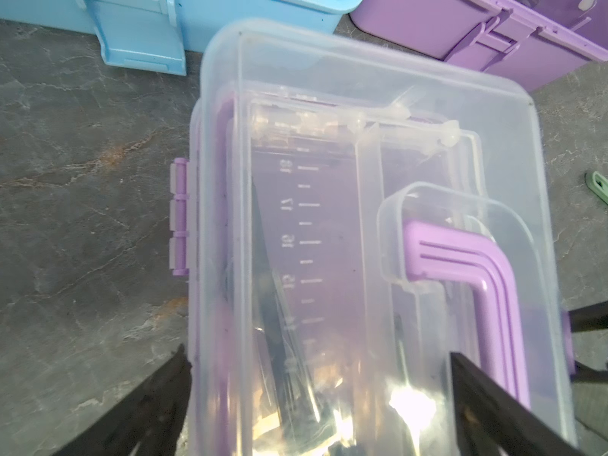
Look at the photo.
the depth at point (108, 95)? 17.2cm
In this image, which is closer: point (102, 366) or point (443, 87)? point (443, 87)
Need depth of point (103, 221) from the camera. 16.5cm
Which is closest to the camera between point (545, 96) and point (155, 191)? point (155, 191)
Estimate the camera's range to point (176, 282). 17.4cm
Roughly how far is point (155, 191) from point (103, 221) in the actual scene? 3.4cm
